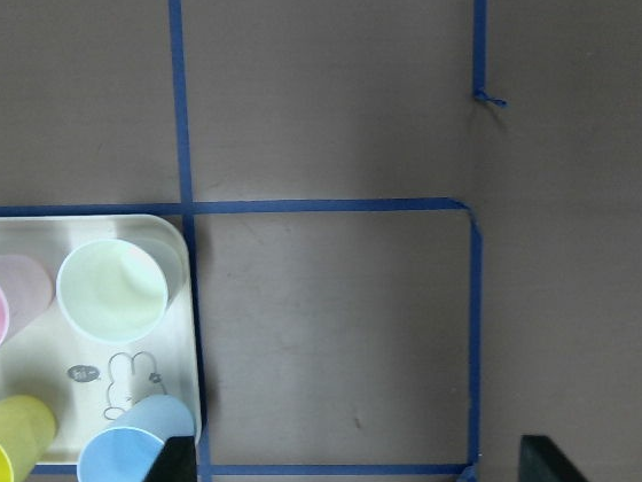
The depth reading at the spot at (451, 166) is 43.6cm.
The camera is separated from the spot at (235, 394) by 46.8cm.
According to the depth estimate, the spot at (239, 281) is 45.5cm from the camera.
